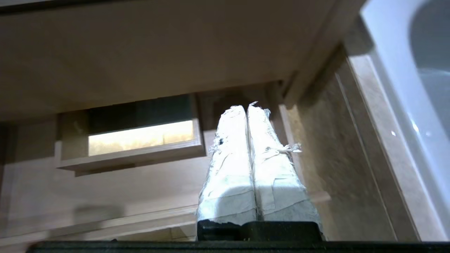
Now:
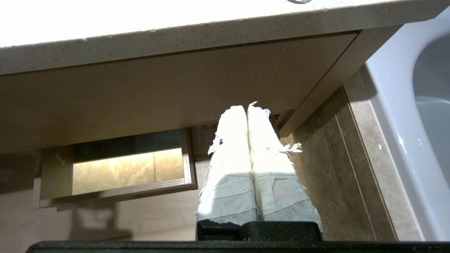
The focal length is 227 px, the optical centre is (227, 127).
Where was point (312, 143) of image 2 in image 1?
[315, 110]
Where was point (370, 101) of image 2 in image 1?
[368, 56]
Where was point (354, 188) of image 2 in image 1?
[355, 140]
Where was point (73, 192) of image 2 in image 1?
[89, 160]
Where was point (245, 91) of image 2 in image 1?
[251, 42]
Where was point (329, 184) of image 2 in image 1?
[332, 145]
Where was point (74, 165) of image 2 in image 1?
[90, 137]
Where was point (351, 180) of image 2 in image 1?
[351, 133]
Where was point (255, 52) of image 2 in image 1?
out of view
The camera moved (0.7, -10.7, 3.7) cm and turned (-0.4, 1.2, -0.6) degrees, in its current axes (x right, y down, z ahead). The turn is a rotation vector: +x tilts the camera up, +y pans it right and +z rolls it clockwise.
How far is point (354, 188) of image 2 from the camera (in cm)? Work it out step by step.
Match in image 1: (355, 140)
Lens distortion: small
With the camera's turn undone = (355, 140) rotated by (0.4, -1.2, 0.6) degrees = (349, 140)
Parallax in y = 140 - 188 = -48 px
Pixels from centre = 140 - 127 = 13 px
Depth = (focal length * move down - pixels from centre * move ahead) / parallax = (227 * (-10.7) - 13 * 3.7) / (-48) = (-2428.9 - 48.1) / (-48) = -2477 / (-48) = 51.6 cm
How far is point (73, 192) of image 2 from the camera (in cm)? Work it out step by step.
Match in image 1: (89, 160)
Lens distortion: small
With the camera's turn undone = (89, 160) rotated by (0.4, -1.2, 0.6) degrees = (82, 157)
Parallax in y = 157 - 192 = -35 px
Pixels from centre = 157 - 127 = 30 px
Depth = (focal length * move down - pixels from centre * move ahead) / parallax = (227 * (-10.7) - 30 * 3.7) / (-35) = (-2428.9 - 111) / (-35) = -2539.9 / (-35) = 72.6 cm
